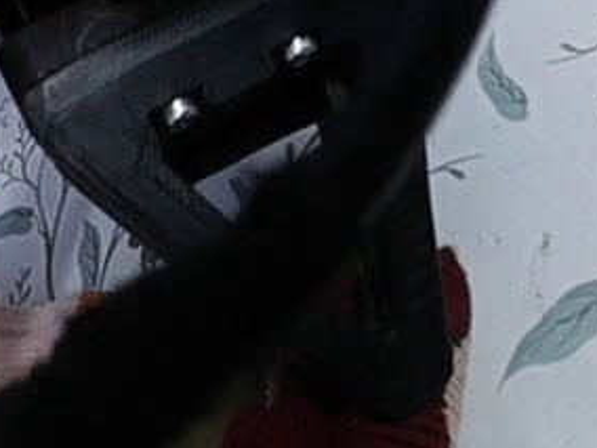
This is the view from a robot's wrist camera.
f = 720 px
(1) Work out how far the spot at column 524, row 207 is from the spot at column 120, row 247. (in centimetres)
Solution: 11 centimetres
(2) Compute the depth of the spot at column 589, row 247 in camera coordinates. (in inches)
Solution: 6 inches
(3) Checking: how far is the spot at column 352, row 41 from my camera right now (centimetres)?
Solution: 11 centimetres
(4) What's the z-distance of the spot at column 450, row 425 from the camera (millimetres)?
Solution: 133 millimetres
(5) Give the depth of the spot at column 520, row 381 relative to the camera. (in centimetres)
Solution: 13 centimetres
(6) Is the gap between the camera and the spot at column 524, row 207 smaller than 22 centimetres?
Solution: yes
